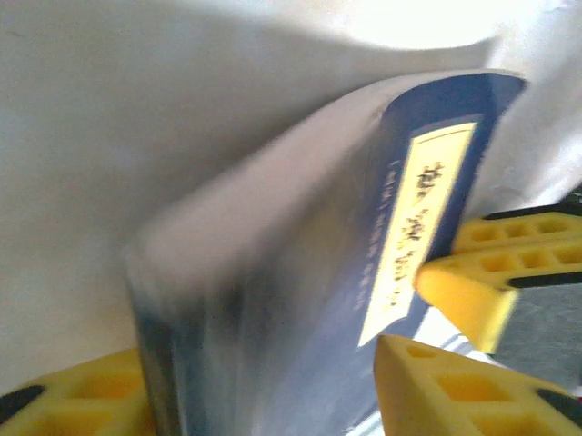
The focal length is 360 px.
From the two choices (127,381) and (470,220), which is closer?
(127,381)

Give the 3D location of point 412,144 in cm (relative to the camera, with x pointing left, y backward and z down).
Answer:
(-3.6, -10.0, -2.1)

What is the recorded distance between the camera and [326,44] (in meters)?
0.079

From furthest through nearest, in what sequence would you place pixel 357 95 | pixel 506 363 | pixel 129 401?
pixel 506 363 > pixel 357 95 > pixel 129 401

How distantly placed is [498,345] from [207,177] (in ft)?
0.402

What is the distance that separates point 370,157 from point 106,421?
0.267 feet

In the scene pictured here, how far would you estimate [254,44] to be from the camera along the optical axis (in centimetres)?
7.0

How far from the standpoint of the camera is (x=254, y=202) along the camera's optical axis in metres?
0.089

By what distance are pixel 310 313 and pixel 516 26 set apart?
0.115 meters

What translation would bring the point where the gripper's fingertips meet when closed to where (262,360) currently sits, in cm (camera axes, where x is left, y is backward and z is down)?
(0.8, -2.4, 1.2)

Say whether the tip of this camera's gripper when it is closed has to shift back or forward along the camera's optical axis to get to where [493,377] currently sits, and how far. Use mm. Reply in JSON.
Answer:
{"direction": "back", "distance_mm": 25}

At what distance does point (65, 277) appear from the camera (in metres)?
0.073

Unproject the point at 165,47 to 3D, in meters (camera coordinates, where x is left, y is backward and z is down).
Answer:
(0.021, -0.061, -0.030)

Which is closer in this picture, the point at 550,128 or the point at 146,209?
the point at 146,209

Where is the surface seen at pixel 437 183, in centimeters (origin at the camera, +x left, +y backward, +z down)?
(-5.0, -11.7, -1.3)

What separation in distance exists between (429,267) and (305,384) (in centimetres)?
7.0

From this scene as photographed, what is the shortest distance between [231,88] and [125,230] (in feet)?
0.120

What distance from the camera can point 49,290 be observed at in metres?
0.072

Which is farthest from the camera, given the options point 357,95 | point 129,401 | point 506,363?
point 506,363

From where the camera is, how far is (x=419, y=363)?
73mm

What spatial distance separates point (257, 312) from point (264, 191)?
1.52 inches

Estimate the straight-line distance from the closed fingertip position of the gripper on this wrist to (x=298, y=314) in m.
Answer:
0.024

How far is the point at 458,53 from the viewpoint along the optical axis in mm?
105

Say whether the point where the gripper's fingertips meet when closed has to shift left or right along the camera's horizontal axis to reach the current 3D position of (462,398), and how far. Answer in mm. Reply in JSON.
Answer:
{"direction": "right", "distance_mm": 36}

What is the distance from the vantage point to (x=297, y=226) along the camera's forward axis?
98 millimetres

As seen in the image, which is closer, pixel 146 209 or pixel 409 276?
pixel 146 209

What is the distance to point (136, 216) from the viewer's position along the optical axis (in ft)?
0.245
